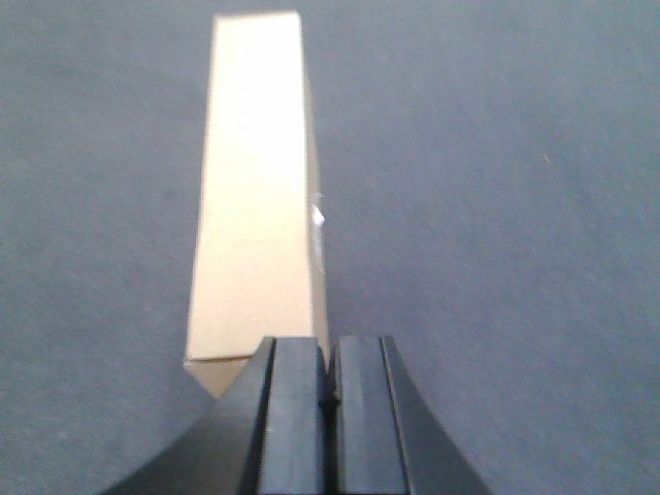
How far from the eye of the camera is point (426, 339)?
0.371 m

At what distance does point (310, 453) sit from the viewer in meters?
0.080

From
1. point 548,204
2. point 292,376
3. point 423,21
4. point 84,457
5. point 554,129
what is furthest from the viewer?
point 423,21

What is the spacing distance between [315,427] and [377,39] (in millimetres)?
509

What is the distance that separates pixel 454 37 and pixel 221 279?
438 mm

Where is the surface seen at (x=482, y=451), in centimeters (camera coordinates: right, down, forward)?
(10.5, 14.8, 33.5)

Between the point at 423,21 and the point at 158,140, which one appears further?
the point at 423,21

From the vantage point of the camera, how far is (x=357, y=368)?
99mm

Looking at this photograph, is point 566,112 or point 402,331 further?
point 566,112

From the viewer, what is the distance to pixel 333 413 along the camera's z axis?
8.9cm

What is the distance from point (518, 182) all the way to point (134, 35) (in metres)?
0.407

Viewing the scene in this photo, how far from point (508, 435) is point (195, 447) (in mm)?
317

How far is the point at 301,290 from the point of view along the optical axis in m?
0.209

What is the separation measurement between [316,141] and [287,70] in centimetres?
18.6

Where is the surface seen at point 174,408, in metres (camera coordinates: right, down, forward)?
(-0.097, 0.123, 0.340)

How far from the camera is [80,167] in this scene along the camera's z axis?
0.441 meters

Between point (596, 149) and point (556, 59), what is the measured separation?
0.117 metres

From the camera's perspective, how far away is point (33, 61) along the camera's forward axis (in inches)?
19.90

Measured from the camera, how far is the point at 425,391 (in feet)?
1.155

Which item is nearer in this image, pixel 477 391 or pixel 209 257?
pixel 209 257

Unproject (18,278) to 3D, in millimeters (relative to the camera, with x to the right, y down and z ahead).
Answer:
(-229, 41, 387)

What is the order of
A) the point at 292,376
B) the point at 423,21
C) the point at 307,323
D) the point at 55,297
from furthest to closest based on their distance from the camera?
the point at 423,21, the point at 55,297, the point at 307,323, the point at 292,376

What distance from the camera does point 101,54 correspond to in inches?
20.24
